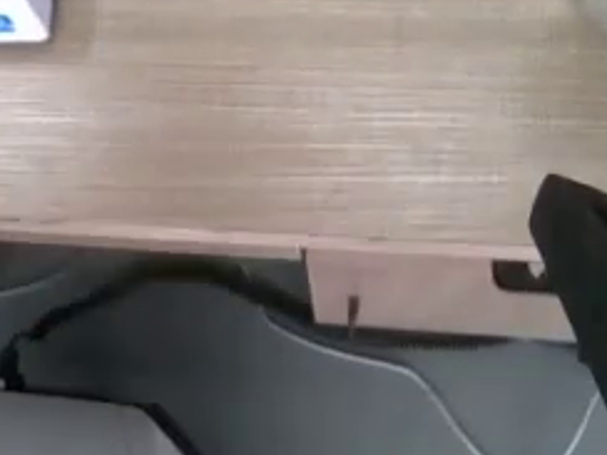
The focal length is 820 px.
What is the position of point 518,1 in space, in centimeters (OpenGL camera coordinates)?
(11.0, 11.9, -45.9)

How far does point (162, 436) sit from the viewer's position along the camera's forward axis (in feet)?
2.930

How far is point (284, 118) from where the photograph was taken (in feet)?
1.449

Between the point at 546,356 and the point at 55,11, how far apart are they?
0.885 meters

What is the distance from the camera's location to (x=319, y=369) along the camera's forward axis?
113.7 cm

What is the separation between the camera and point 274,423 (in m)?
1.117

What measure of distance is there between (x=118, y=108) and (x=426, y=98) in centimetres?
16.4

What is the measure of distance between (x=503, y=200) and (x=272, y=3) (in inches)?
6.38

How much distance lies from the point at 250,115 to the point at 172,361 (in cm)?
74.9

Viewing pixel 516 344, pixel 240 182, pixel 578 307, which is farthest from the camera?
pixel 516 344

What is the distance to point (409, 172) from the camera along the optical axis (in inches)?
17.14

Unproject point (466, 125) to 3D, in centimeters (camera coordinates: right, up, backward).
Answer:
(8.1, 5.2, -44.2)

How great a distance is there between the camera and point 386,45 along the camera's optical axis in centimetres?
45.2

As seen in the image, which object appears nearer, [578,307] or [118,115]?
[578,307]

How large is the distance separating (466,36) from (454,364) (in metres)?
0.759

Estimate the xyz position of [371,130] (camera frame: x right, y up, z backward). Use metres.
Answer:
(0.034, 0.050, -0.440)

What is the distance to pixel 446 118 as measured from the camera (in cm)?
44.3

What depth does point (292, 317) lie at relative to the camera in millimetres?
1152

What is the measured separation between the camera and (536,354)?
115.5 centimetres

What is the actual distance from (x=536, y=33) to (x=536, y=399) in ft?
2.563

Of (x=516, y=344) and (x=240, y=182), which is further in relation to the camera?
(x=516, y=344)

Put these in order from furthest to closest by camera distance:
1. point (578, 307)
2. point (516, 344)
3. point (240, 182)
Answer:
point (516, 344) > point (240, 182) > point (578, 307)
